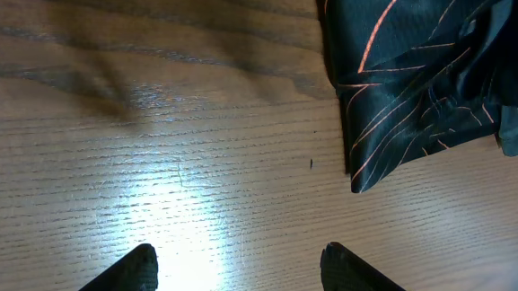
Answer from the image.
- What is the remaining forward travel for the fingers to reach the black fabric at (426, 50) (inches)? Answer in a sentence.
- The axial distance from the jaws to the black fabric at (426, 50) is 3.7 in.
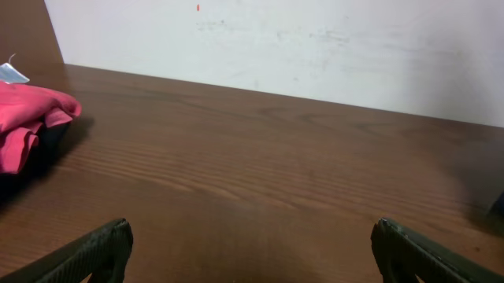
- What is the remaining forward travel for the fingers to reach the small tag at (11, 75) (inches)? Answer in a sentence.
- The axial distance from the jaws to the small tag at (11, 75) is 11.0 in.
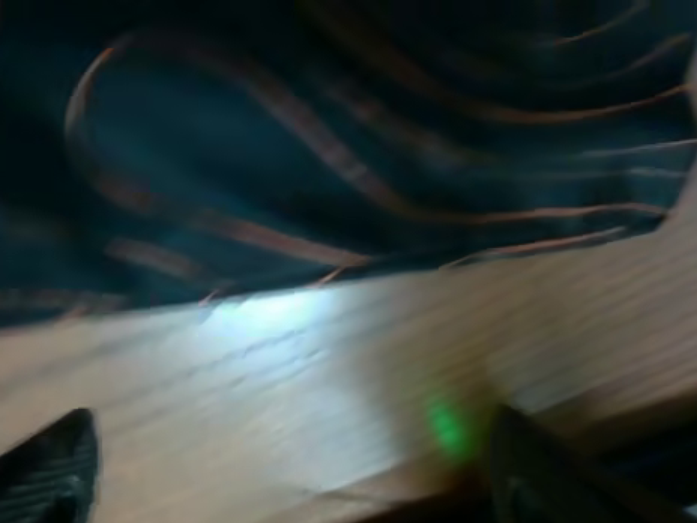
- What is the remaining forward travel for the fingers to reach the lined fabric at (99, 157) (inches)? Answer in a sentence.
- The axial distance from the jaws to the lined fabric at (99, 157) is 1.4 in.
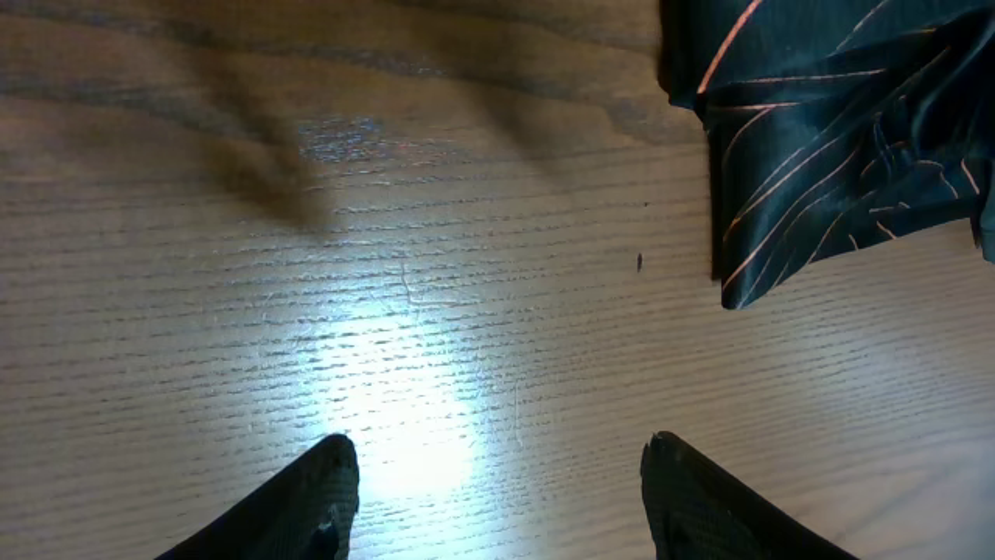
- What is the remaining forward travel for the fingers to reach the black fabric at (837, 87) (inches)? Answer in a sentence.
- The axial distance from the jaws to the black fabric at (837, 87) is 3.7 in.
